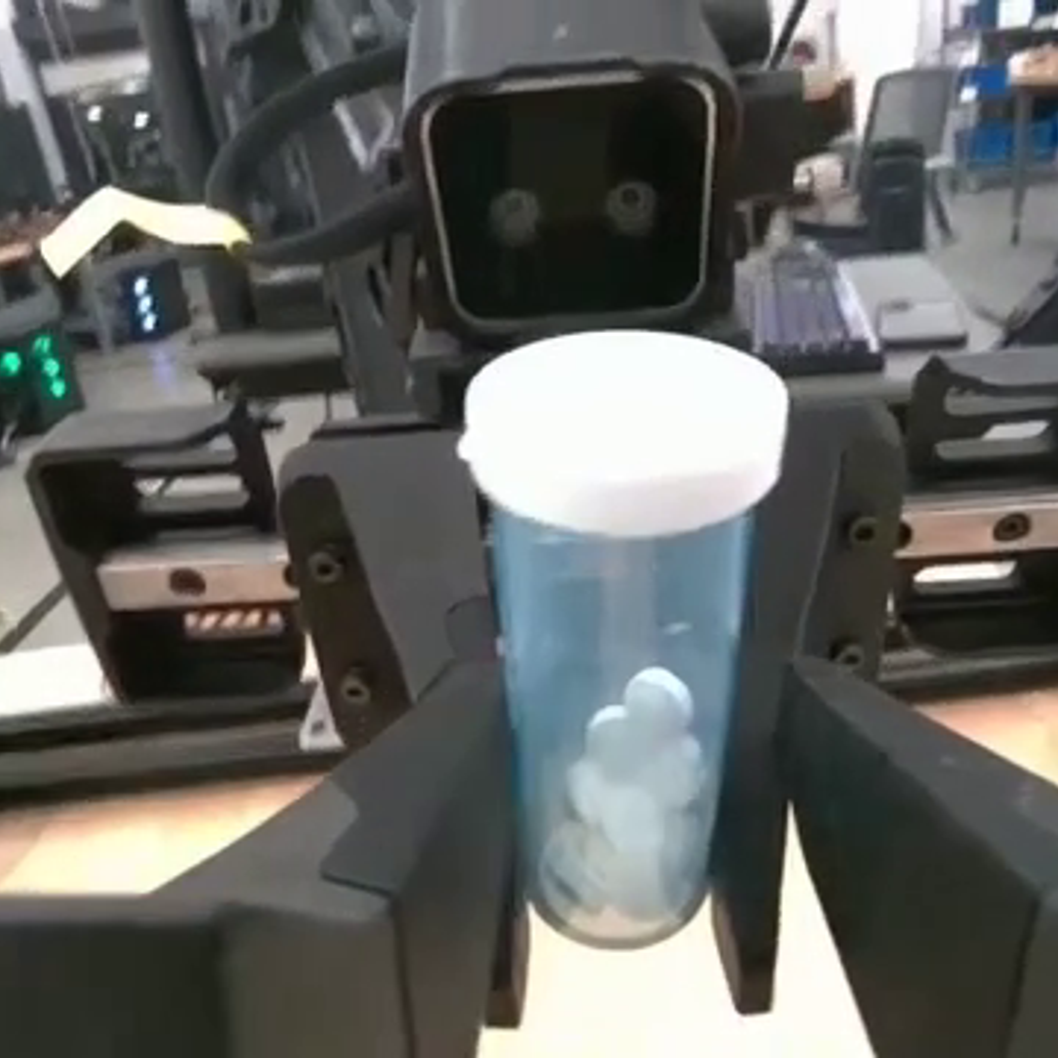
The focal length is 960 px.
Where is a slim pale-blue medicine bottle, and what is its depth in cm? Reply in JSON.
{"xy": [627, 421], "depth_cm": 8.0}
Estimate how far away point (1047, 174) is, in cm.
455.0
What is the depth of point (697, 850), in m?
0.098
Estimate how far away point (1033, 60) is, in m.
4.258
